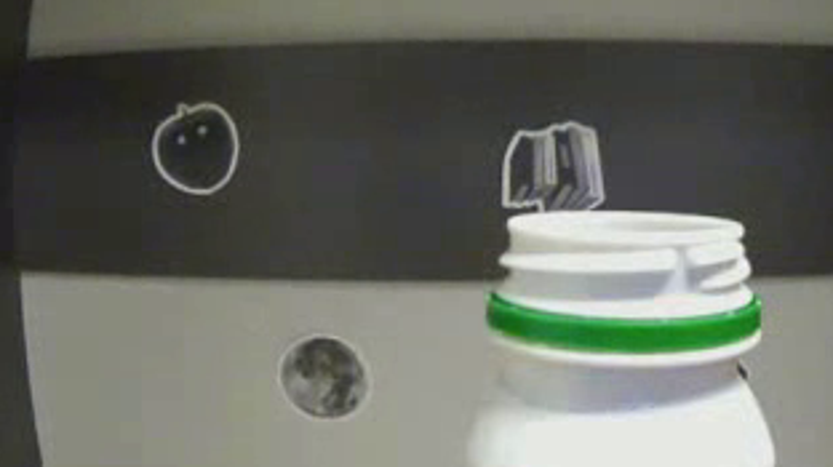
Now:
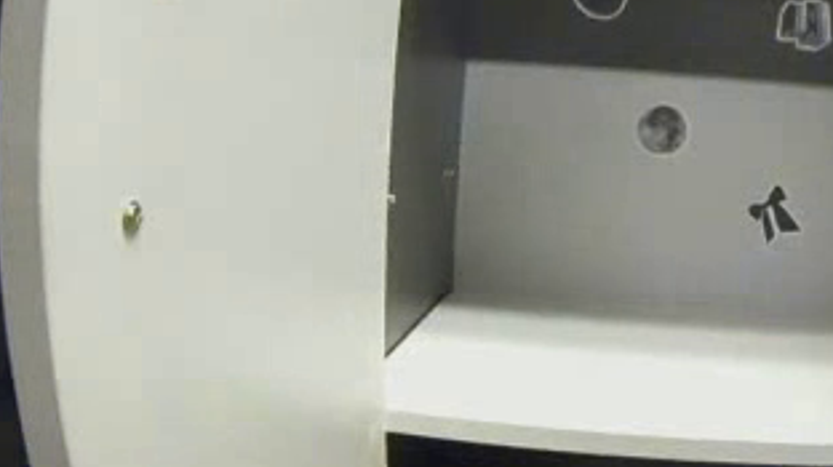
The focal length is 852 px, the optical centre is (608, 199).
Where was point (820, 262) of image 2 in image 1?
out of view
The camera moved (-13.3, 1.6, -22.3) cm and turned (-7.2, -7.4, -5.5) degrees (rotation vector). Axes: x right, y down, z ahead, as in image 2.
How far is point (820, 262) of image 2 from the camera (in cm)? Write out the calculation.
Match in image 1: out of view, so can't triangulate
Depth ≈ 79.4 cm
